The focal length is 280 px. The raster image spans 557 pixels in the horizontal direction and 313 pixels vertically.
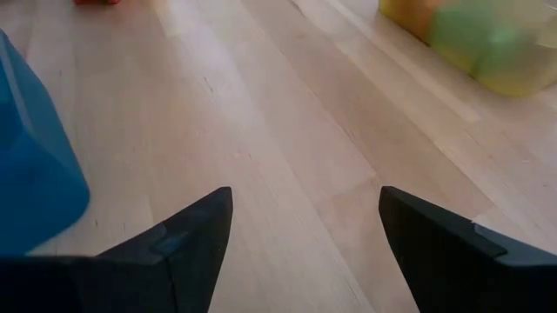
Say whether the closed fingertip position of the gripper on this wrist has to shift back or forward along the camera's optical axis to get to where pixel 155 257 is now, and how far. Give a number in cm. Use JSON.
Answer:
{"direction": "back", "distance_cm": 5.0}

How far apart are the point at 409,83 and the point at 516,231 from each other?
127 mm

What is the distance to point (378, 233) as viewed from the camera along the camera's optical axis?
15.9cm

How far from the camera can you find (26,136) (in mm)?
138

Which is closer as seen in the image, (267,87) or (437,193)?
(437,193)

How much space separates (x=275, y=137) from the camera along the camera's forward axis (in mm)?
206

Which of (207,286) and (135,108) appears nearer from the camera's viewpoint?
(207,286)

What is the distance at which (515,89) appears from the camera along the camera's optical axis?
20.3 cm

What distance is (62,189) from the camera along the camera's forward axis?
0.537 feet

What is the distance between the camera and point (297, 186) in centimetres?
18.1

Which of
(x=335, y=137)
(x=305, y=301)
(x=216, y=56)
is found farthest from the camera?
(x=216, y=56)

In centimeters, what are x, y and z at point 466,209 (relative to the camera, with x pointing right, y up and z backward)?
(11.0, -3.1, -16.2)

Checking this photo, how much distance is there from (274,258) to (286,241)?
0.012 metres

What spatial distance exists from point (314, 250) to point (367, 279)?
31mm

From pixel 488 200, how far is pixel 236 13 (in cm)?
29.5

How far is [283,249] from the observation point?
159 mm

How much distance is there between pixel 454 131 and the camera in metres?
0.195

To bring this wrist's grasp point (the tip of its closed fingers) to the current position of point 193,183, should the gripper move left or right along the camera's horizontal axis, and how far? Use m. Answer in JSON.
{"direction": "left", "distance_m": 0.067}

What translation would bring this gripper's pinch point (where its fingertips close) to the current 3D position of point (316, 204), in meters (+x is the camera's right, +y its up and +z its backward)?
(0.014, -0.011, -0.064)

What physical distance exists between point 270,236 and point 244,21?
24.1 cm

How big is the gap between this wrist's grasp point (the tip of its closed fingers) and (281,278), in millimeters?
63

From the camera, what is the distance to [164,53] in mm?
281

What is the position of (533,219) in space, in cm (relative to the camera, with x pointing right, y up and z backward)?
(14.4, -3.6, -15.6)

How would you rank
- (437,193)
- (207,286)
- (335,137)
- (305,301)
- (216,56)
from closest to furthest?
(207,286)
(305,301)
(437,193)
(335,137)
(216,56)

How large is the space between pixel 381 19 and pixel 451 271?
28.2 cm

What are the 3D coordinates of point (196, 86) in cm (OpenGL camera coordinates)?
(-7.2, 6.2, -24.8)

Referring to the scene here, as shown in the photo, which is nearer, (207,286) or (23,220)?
(207,286)
